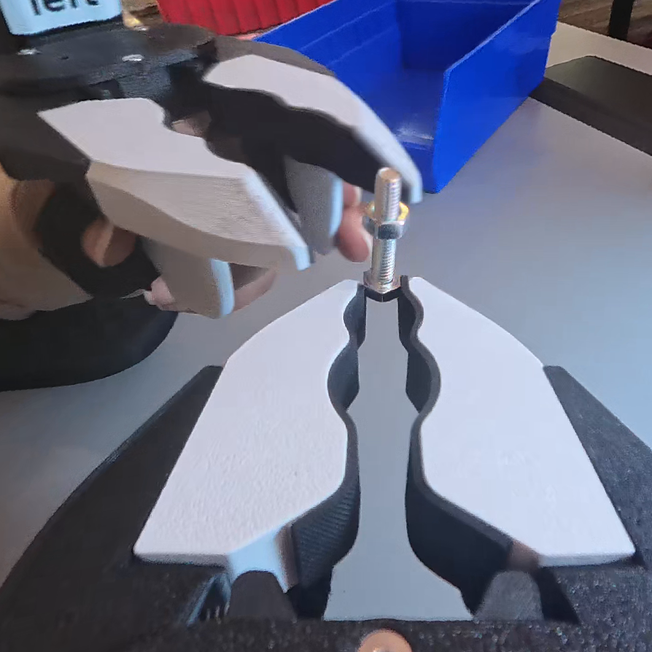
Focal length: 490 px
The camera is separated from the blue bin near <465, 59> by 13.5in.
The 3D distance between the upright bolt near <385, 237> and the blue bin near <465, 59> comes to 11.7in.
The estimated depth of pixel <110, 539> from the camera is 2.7in.
Measured from the camera, pixel <29, 141> is 5.3in away.
The vector from pixel <110, 539> to pixel <29, 141> has a length of 4.3in.
A string stretched from pixel <84, 214> to pixel <451, 366> would measure 5.2in.
